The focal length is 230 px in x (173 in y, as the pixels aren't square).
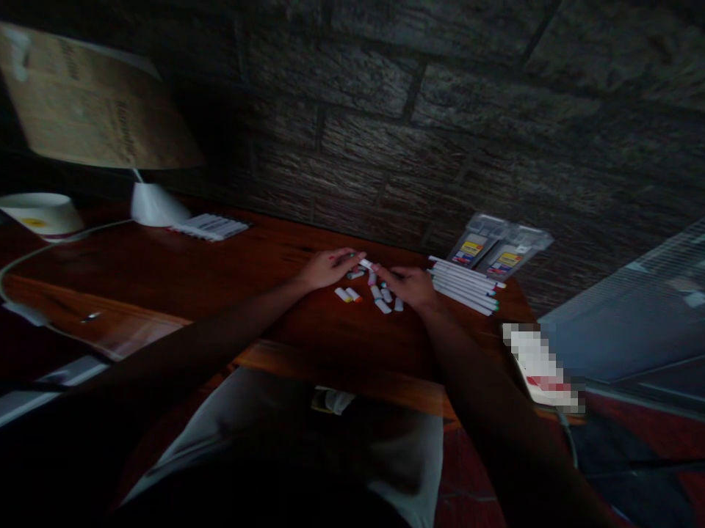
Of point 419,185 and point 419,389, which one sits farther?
point 419,185

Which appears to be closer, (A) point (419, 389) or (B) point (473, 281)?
(A) point (419, 389)

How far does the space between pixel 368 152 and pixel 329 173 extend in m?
0.11

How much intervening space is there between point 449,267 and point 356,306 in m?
0.25

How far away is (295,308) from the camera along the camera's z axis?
391mm

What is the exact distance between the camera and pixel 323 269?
383 mm

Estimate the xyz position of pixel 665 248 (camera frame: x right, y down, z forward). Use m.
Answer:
(3.172, -0.217, 2.041)

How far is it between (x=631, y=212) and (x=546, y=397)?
0.48 meters

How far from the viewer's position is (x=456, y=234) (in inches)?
20.98

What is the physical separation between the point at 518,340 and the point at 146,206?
2.493 feet

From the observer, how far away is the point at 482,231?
0.46 meters

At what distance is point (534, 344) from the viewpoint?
38.6 cm

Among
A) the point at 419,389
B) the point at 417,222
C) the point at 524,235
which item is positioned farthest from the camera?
the point at 417,222

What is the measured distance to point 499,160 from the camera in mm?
413

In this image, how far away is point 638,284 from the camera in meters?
1.47

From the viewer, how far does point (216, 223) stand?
0.55 meters

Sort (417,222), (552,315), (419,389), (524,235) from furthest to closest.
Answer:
1. (552,315)
2. (417,222)
3. (524,235)
4. (419,389)

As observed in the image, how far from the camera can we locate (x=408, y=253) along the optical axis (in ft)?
1.90

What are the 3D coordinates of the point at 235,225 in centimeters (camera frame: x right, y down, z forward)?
(-25.6, -11.4, 55.5)

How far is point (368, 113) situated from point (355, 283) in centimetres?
41.5

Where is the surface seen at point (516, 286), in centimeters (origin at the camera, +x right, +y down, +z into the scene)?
(38.5, 7.0, 50.7)

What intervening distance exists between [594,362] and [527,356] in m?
1.09
